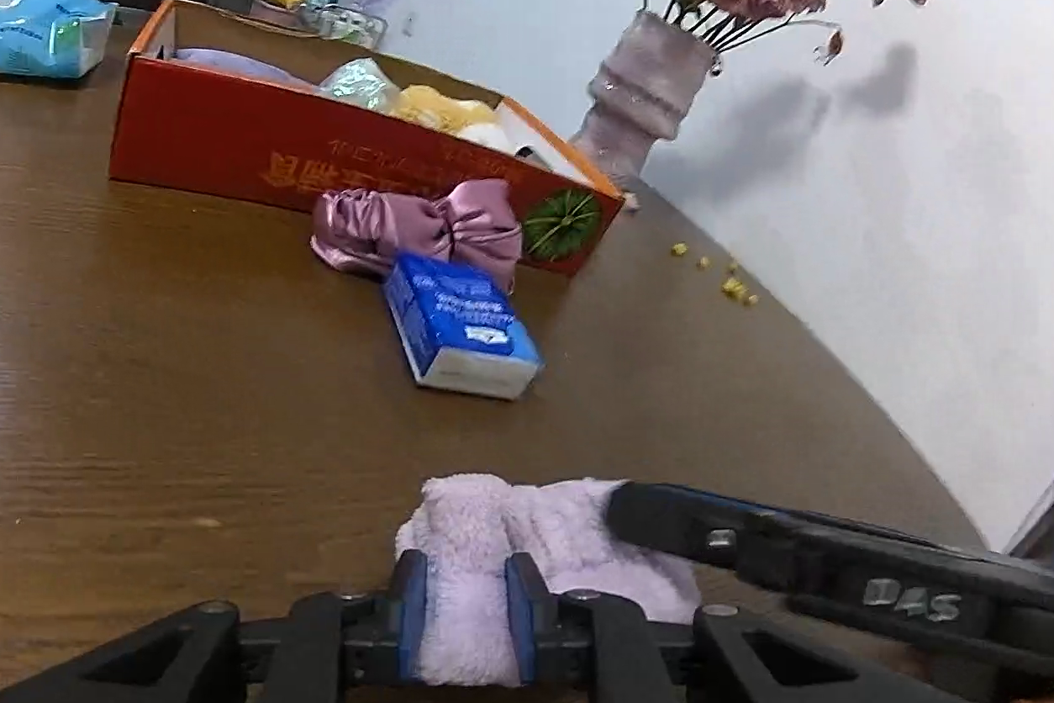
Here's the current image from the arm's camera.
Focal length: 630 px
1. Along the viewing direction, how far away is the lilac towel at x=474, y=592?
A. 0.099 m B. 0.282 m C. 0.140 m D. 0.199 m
C
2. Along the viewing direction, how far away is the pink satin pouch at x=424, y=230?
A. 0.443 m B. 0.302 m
B
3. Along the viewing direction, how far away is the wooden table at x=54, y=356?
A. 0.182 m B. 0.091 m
A
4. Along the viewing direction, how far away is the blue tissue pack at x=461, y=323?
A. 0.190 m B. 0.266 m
B
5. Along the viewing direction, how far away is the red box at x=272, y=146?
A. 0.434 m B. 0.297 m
B
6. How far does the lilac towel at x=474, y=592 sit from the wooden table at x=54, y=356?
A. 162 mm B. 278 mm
A
